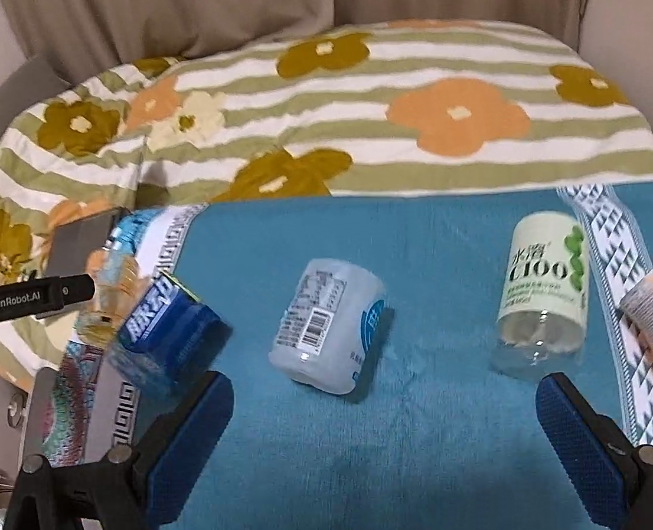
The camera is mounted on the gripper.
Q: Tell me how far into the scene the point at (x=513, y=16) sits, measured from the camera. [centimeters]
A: Roughly 98.6 centimeters.
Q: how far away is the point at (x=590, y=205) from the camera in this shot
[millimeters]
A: It's roughly 284 millimeters from the lens.
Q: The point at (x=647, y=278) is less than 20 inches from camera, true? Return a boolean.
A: true
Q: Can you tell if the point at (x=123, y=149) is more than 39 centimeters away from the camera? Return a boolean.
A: true
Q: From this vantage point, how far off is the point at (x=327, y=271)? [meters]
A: Depth: 0.233 meters.
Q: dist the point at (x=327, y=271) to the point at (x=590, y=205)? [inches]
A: About 10.6 inches apart.
